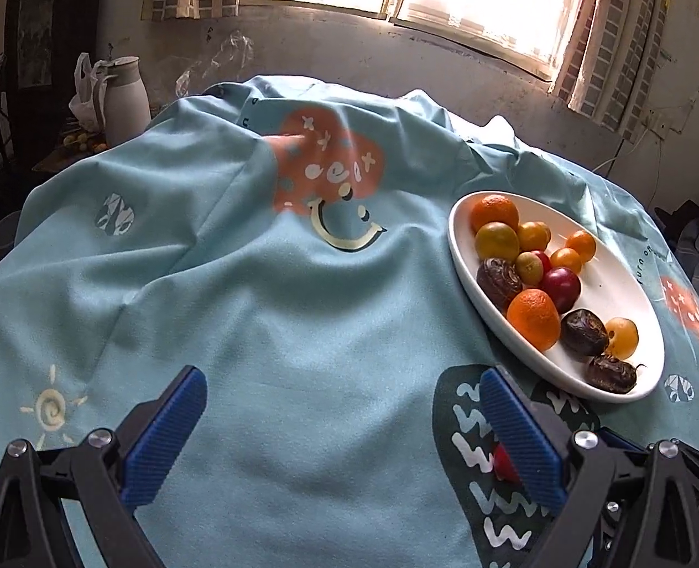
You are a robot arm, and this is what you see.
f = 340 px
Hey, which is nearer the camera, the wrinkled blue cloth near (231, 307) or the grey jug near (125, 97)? the wrinkled blue cloth
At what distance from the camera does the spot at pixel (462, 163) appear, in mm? 365 millimetres
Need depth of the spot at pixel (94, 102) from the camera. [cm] 57.9 centimetres
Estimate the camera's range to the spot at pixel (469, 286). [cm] 22.0 centimetres
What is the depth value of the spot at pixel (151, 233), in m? 0.209 metres
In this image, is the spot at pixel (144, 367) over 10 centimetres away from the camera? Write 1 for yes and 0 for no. 1
